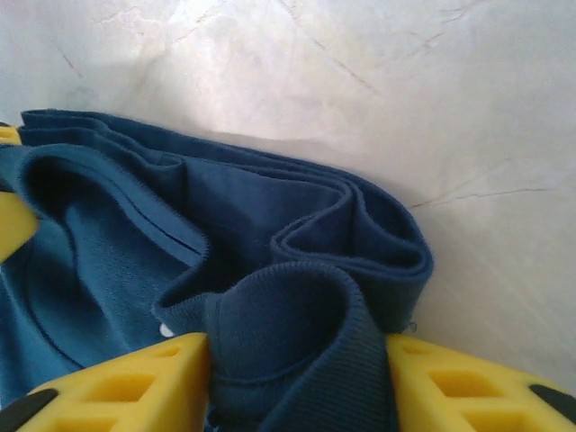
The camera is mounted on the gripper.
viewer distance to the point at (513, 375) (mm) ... 66
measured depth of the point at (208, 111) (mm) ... 119
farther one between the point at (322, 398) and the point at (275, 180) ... point at (275, 180)
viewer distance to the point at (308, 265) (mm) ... 75
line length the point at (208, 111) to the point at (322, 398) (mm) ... 94
